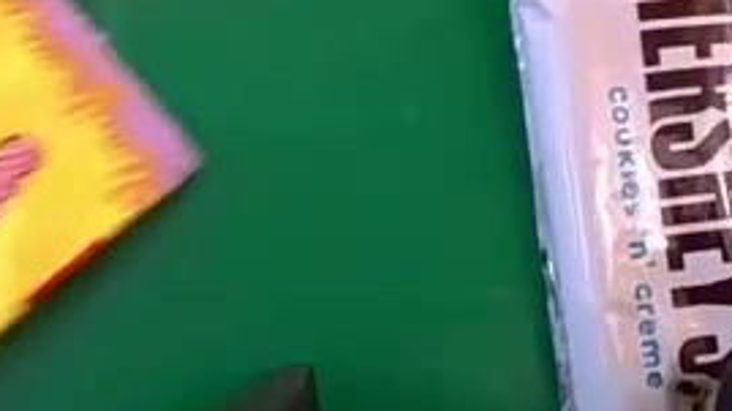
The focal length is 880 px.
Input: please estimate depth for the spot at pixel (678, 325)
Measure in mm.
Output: 106 mm
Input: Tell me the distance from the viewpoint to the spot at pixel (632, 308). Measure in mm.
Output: 106 mm
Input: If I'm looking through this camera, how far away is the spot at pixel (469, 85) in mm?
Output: 118 mm
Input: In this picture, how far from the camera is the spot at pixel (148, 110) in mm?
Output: 116 mm
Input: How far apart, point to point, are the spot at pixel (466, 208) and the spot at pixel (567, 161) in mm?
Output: 15 mm
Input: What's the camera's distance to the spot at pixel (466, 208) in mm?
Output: 116 mm
